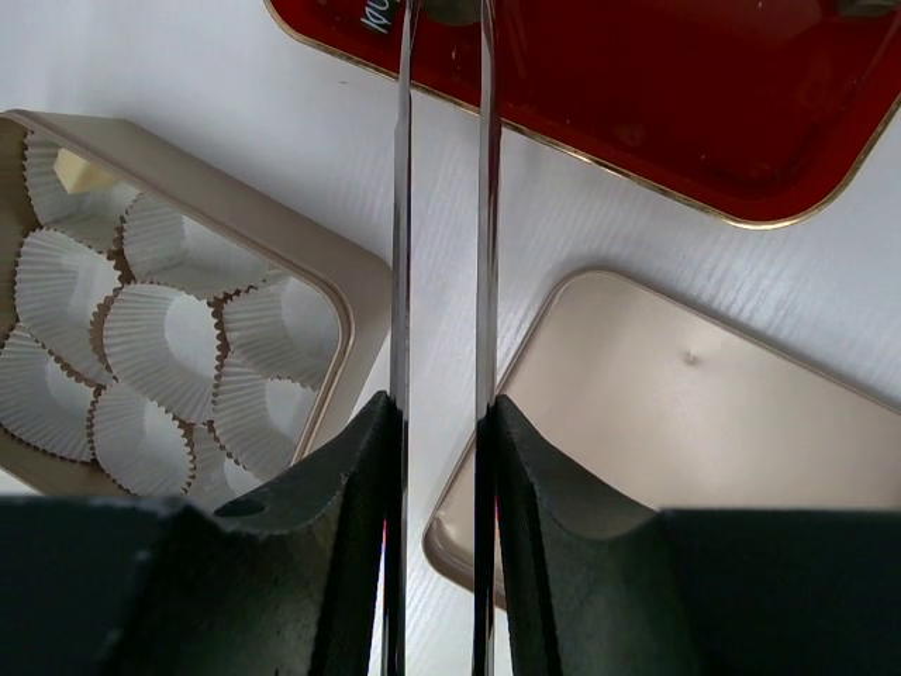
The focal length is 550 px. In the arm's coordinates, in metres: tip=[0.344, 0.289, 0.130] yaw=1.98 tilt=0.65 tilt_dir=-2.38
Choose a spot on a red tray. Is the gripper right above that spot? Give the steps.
Red tray: at (746, 109)
Spot straight below the gripper: (508, 315)
Offset right in the picture ≈ 0.088 m
Offset up in the picture ≈ 0.086 m
Picture right, in the arm's axes = (cos(yaw), sin(yaw)) = (cos(1.98), sin(1.98)) = (-0.398, 0.917)
Picture up, in the arm's axes = (-sin(yaw), cos(yaw)) = (-0.917, -0.398)
Move = offset right × picture right + offset up × picture up = 0.088 × (-0.398, 0.917) + 0.086 × (-0.917, -0.398) = (-0.114, 0.046) m
Goal = tip + move = (0.344, 0.289) + (-0.114, 0.046) = (0.230, 0.335) m
Distance to move = √((-0.114)² + 0.046²) = 0.123 m
Lined up (within 0.02 m)? 0.123 ≥ 0.02, so no
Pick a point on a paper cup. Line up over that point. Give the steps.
Paper cup: at (45, 404)
Spot straight below the gripper: (508, 315)
Offset right in the picture ≈ -0.269 m
Offset up in the picture ≈ -0.068 m
Picture right, in the arm's axes = (cos(yaw), sin(yaw)) = (cos(1.98), sin(1.98)) = (-0.398, 0.917)
Picture up, in the arm's axes = (-sin(yaw), cos(yaw)) = (-0.917, -0.398)
Move = offset right × picture right + offset up × picture up = -0.269 × (-0.398, 0.917) + (-0.068) × (-0.917, -0.398) = (0.169, -0.220) m
Goal = tip + move = (0.344, 0.289) + (0.169, -0.220) = (0.513, 0.069) m
Distance to move = √(0.169² + (-0.220)²) = 0.277 m
Lined up already (within 0.02 m)? 0.277 ≥ 0.02, so no
